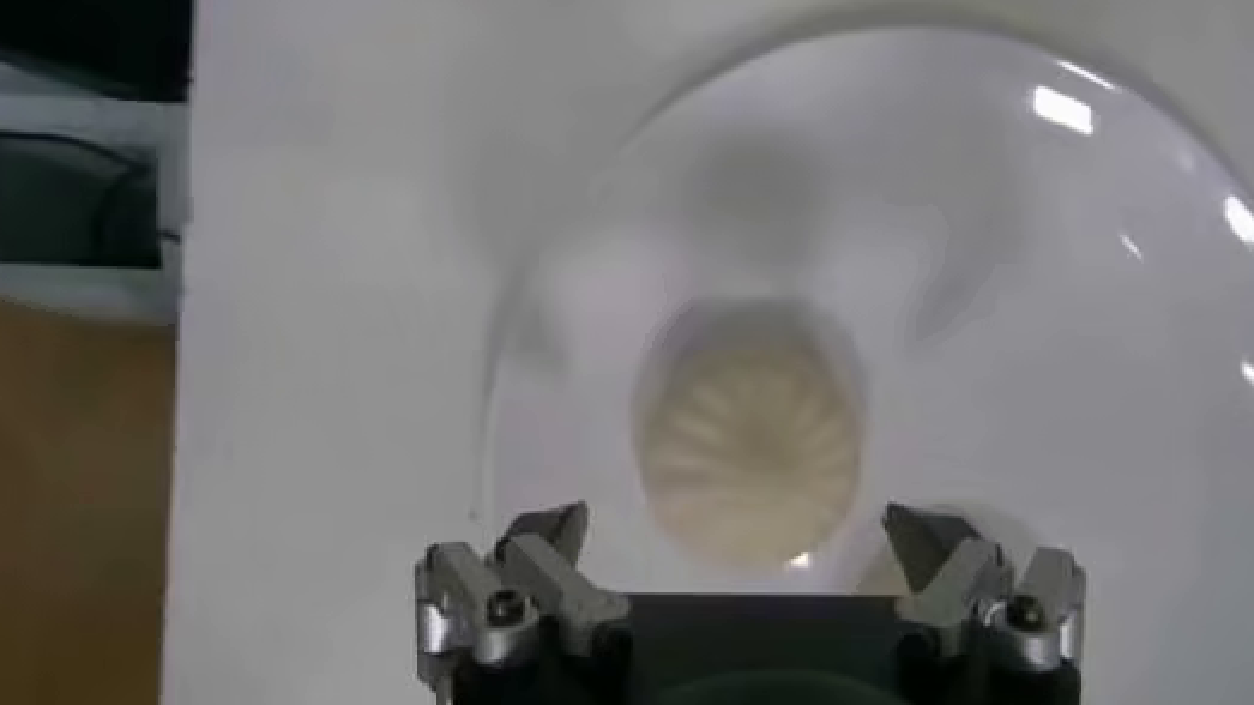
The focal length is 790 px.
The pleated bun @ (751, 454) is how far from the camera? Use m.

Around 0.291 meters.

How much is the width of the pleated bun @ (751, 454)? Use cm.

Around 8.3 centimeters.

